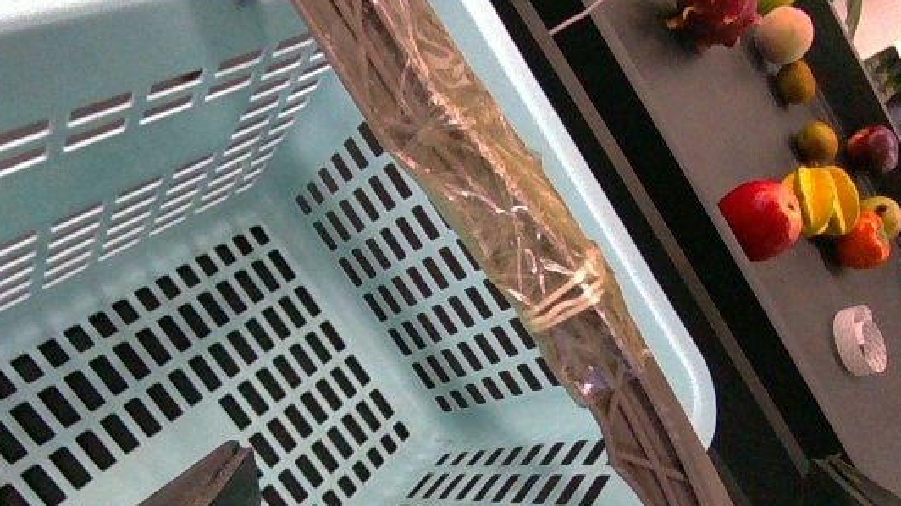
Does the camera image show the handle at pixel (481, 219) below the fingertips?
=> No
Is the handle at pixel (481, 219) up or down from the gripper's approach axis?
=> Up
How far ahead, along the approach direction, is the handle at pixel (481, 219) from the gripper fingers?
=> Approximately 0.9 in
